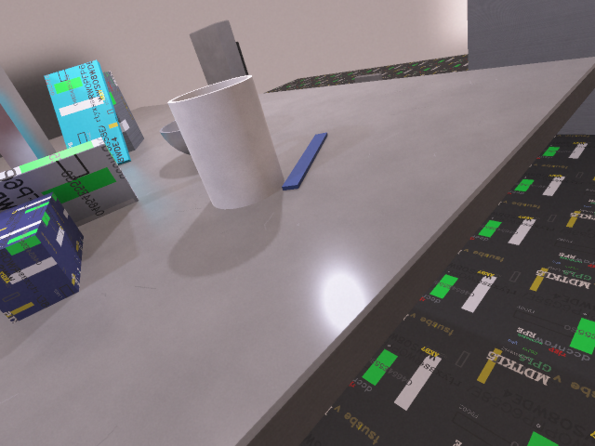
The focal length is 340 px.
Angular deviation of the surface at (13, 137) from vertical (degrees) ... 0 deg
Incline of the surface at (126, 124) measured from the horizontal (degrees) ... 89 deg
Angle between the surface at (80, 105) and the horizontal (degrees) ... 57 deg
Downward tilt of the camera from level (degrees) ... 29 deg
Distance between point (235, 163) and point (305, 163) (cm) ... 8 centimeters
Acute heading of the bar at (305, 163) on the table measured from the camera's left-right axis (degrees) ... 75 deg
